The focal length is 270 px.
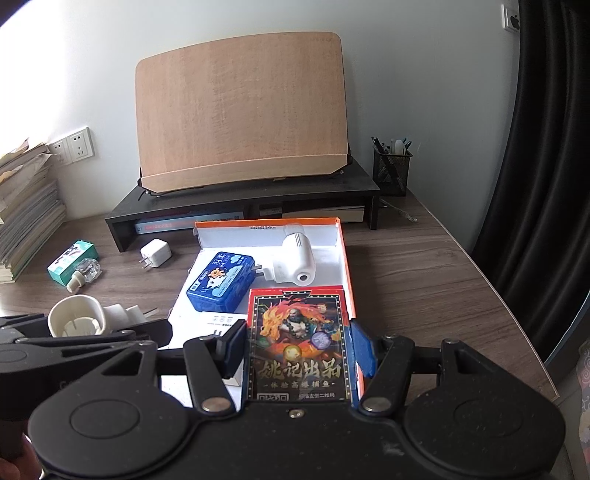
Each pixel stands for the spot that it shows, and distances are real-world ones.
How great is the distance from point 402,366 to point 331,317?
0.067 m

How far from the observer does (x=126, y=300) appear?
0.356 metres

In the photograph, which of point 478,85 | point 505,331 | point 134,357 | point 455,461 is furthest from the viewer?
point 478,85

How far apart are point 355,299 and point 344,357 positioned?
227 mm

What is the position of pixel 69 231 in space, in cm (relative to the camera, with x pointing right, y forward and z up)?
(-63.1, 56.1, 7.5)

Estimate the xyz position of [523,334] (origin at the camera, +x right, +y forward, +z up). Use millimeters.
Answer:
(298, 261, -101)

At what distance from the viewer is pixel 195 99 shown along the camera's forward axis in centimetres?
40.8

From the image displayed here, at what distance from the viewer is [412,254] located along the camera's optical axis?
41.1 centimetres

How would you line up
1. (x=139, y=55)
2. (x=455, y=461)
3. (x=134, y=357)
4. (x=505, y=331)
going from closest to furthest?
(x=455, y=461)
(x=134, y=357)
(x=505, y=331)
(x=139, y=55)

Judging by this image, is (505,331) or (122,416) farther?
(505,331)

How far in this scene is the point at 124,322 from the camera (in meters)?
0.143

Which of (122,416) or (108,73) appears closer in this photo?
(122,416)

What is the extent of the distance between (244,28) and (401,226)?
0.522 m

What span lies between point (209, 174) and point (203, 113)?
11.4cm

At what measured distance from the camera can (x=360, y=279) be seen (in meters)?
0.373

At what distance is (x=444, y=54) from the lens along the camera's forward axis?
450 mm

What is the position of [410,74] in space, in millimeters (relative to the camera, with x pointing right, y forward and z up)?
(262, 490, 424)

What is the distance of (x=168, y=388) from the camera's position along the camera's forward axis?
0.243 meters

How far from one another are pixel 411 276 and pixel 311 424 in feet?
1.173

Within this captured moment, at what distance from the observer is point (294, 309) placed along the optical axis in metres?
0.142

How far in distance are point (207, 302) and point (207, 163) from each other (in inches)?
10.63

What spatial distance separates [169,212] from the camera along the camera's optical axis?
1.397ft

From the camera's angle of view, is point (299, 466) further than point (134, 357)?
No
